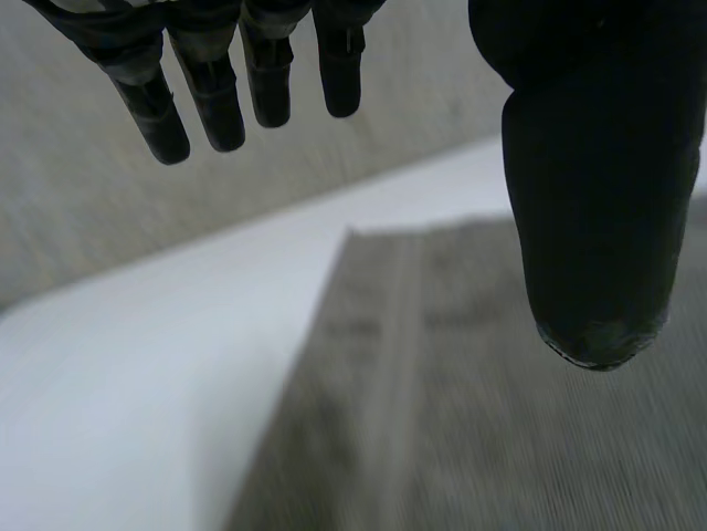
Question: The point at (x=435, y=116) is further than the point at (x=30, y=395) by how much? Roughly is fine. Write numbers in words.
Answer: Thirty-two centimetres.

Question: Which is farther from the spot the photo was taken from, the point at (x=366, y=466) or the point at (x=198, y=179)?
Answer: The point at (x=198, y=179).

Question: Now find how far the point at (x=319, y=455) is from the towel at (x=475, y=409). Roughly is fine. Write numbers in words.
Answer: Eleven centimetres.

